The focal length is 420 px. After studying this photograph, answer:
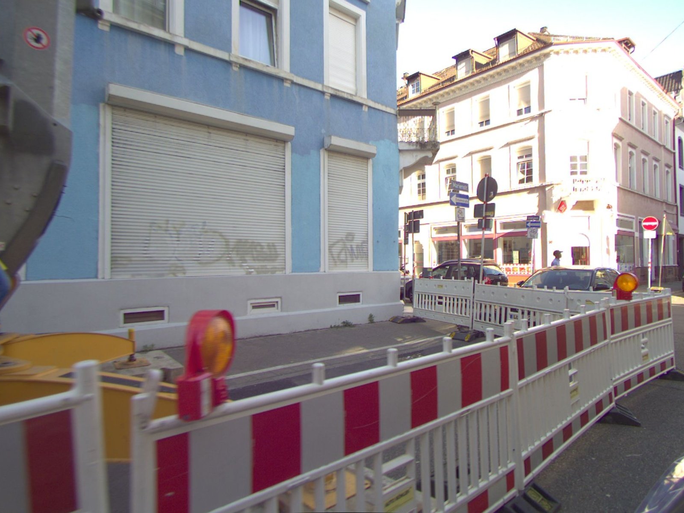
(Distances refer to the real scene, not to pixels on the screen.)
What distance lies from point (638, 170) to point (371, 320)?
70.9 feet

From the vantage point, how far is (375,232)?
1027 centimetres

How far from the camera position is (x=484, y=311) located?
8.43 metres

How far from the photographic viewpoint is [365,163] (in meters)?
9.99

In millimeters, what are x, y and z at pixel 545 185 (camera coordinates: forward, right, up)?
(21082, 10182, 3433)

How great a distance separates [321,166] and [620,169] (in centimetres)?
1967

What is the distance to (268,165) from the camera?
27.5 ft

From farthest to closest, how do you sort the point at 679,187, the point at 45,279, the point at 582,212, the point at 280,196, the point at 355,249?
1. the point at 679,187
2. the point at 582,212
3. the point at 355,249
4. the point at 280,196
5. the point at 45,279

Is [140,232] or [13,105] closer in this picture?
[13,105]

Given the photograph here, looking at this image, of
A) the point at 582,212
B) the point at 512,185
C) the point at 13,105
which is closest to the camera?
the point at 13,105

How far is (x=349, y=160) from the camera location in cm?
970

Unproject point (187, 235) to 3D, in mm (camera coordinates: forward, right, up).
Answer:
(7355, -2671, 351)

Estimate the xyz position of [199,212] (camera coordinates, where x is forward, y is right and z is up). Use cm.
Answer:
(750, -252, 75)

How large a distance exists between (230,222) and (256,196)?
73cm

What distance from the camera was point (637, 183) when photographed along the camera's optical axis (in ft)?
76.9

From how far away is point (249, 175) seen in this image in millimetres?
8117

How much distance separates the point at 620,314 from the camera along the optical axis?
4235 millimetres

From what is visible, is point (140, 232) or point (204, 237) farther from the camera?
point (204, 237)

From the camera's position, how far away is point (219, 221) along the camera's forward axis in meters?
7.73

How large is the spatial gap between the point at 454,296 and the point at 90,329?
6.81m

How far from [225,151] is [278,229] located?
1728 mm

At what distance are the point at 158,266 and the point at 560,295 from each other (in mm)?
6622

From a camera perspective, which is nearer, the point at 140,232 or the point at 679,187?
the point at 140,232
